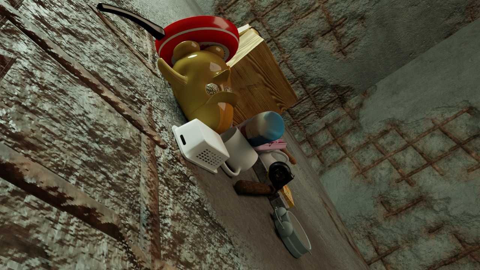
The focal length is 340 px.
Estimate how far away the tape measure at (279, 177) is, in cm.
98.4
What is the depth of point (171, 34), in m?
0.774
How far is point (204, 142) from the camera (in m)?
0.668
